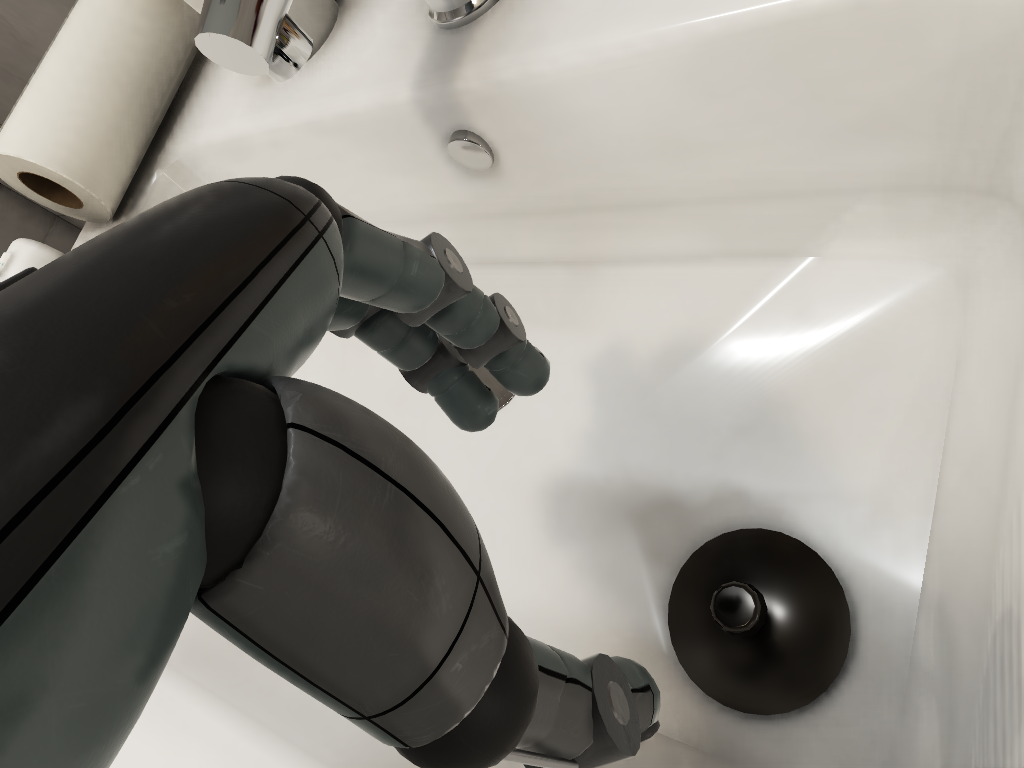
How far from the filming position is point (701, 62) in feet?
0.858

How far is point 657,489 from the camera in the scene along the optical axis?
29.3 centimetres

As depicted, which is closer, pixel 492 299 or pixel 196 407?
pixel 196 407

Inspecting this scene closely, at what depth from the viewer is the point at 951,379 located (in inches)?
9.78

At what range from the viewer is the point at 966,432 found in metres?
0.234

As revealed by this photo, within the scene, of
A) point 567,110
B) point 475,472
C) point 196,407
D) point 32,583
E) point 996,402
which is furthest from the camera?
point 475,472

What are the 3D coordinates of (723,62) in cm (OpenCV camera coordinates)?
(7.5, -11.4, 25.8)

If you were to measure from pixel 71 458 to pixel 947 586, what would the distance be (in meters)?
0.237

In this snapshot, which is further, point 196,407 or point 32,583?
point 196,407

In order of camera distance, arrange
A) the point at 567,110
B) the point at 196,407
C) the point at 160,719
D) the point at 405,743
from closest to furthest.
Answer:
the point at 196,407 < the point at 405,743 < the point at 160,719 < the point at 567,110

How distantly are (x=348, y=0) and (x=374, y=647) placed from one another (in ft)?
1.363

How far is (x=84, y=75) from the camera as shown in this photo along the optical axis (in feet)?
1.432

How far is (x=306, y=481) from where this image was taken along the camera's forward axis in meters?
0.086

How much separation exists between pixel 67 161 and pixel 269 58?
24.8 cm

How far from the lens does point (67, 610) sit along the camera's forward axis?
0.061m

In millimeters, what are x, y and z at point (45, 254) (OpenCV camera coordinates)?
(-284, -79, 441)

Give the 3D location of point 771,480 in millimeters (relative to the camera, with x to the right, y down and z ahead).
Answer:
(96, 36, 269)

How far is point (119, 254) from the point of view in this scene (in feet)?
0.300

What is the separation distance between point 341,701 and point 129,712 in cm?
3.6

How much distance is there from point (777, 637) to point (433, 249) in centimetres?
16.8

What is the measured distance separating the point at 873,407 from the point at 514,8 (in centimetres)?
22.3

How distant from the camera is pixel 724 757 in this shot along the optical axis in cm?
23.9
